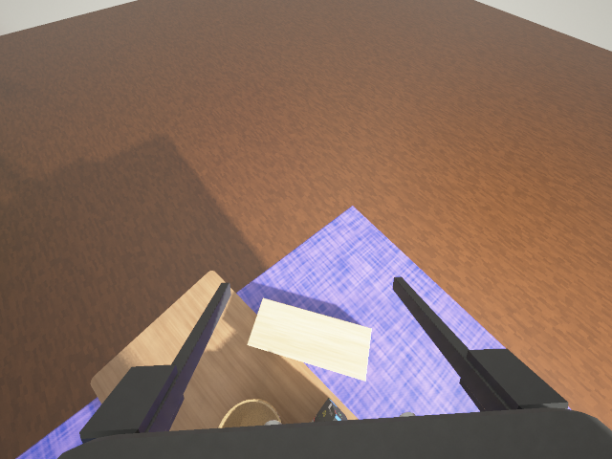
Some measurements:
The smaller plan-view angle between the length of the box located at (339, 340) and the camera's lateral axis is 15 deg.
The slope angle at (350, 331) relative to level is 0 deg.
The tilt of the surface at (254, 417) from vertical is 90 deg.
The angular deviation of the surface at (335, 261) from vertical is 90 deg.
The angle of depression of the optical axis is 64 deg.
